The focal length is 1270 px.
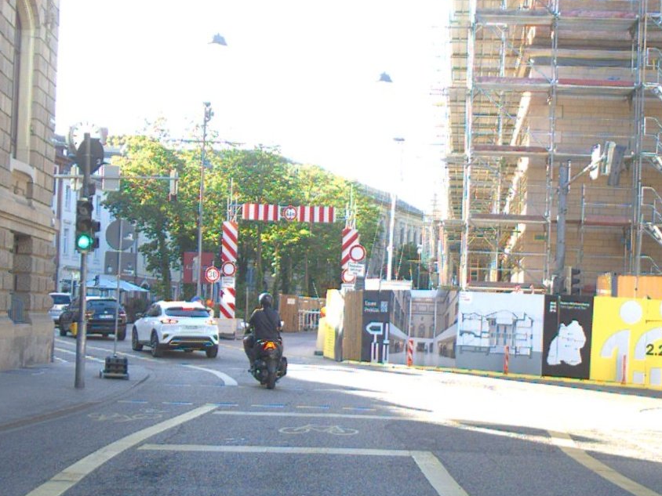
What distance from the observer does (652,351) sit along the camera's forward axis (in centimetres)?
3034

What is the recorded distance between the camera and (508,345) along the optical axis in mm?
32235

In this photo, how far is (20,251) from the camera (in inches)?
1089

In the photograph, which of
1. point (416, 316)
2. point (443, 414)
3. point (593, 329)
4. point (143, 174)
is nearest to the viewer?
point (443, 414)

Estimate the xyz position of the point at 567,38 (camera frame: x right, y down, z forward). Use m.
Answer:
(7.64, -6.46, 41.23)

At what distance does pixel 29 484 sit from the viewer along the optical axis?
10635 mm

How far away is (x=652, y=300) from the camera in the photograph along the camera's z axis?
34.7m

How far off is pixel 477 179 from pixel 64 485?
3566 cm

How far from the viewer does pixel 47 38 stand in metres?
28.7

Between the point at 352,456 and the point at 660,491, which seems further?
the point at 352,456

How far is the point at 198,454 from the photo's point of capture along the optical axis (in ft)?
43.7

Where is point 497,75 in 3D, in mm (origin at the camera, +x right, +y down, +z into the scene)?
(6302, -6193, 48078)

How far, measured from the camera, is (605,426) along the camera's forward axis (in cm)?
1877

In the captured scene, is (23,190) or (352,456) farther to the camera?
(23,190)

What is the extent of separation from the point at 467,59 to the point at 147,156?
88.7 ft

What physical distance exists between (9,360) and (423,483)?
1543 centimetres

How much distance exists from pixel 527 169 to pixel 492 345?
10120 mm

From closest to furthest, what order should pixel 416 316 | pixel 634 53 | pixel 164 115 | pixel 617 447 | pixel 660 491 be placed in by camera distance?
pixel 660 491 → pixel 617 447 → pixel 416 316 → pixel 634 53 → pixel 164 115

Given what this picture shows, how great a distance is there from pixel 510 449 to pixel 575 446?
1175 millimetres

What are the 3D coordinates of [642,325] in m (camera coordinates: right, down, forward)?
(7.53, 1.79, 30.52)

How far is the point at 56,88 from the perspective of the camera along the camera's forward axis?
29.9 metres

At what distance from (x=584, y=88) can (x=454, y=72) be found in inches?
375

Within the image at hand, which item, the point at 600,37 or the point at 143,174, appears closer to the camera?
the point at 600,37
